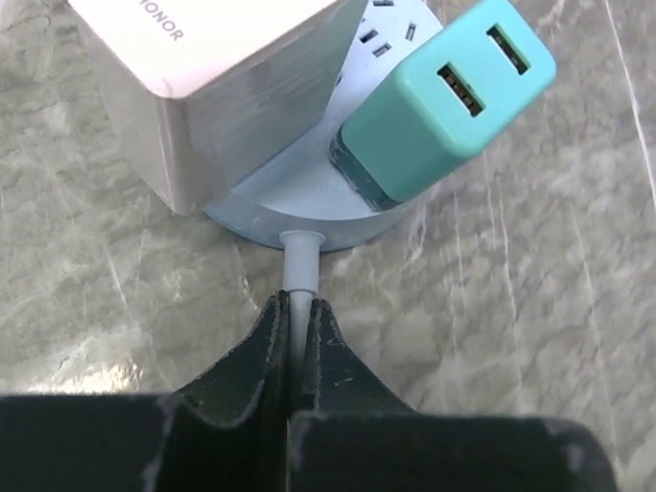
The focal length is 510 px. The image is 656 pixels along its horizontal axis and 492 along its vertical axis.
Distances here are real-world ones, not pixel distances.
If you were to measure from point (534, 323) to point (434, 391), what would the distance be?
4.7 cm

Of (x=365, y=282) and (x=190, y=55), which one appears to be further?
(x=365, y=282)

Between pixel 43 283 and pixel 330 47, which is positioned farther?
pixel 43 283

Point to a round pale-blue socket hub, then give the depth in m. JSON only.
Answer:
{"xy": [289, 195], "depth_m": 0.143}

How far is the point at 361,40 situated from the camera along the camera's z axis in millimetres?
159

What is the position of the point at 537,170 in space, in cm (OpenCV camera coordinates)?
(8.3, -3.0, 20.2)

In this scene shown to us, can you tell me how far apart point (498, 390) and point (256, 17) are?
0.14 meters

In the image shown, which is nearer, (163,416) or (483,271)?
(163,416)

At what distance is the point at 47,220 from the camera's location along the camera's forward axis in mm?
151

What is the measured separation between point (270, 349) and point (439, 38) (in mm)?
75

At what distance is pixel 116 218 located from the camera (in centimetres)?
15.6

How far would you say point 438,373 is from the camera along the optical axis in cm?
16.7

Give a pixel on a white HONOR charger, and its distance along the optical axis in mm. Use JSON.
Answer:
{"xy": [211, 52], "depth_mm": 86}

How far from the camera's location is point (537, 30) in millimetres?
227

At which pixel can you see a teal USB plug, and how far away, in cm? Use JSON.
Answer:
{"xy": [443, 99], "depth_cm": 10.6}

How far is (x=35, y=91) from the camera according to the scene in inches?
6.39

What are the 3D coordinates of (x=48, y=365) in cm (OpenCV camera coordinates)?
(-7.8, 3.3, 13.9)

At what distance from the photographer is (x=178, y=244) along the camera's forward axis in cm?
15.9

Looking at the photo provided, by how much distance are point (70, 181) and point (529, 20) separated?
201 mm

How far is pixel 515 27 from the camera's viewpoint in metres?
0.12
